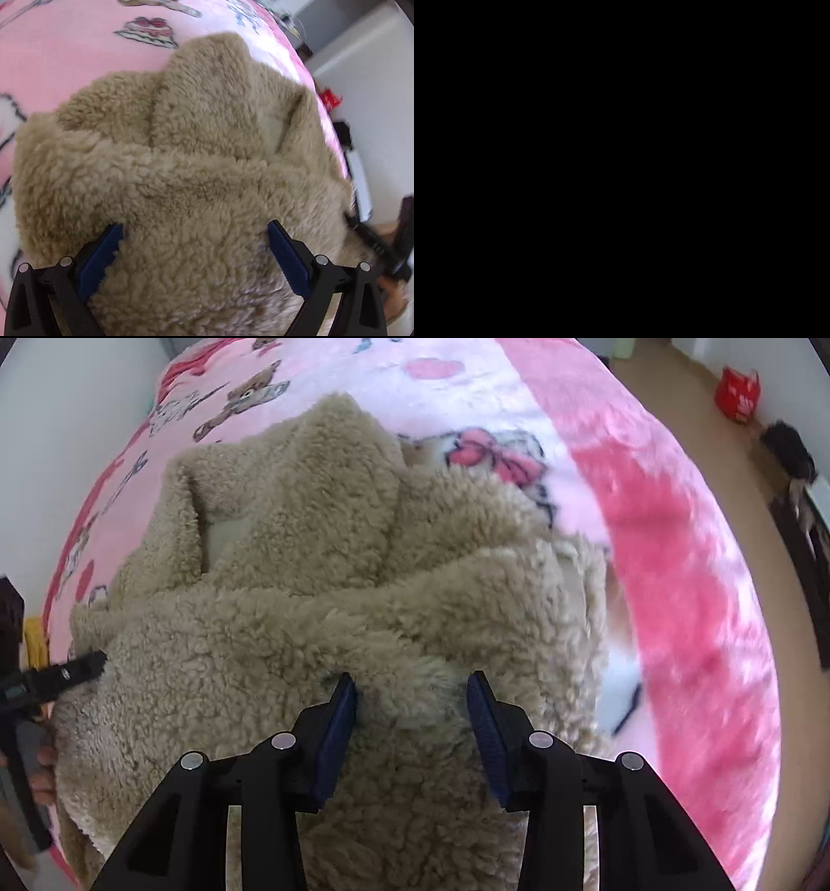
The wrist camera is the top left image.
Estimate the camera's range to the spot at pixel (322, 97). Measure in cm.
Looks like 162.3cm.
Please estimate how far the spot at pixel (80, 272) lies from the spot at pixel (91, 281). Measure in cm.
Looks like 0.9cm.
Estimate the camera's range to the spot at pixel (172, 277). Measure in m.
About 0.086m from the camera.
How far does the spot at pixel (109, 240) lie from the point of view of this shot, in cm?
It's roughly 8.3cm from the lens.
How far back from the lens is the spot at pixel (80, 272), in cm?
Approximately 5.5cm.
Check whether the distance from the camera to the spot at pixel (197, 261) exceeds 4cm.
yes
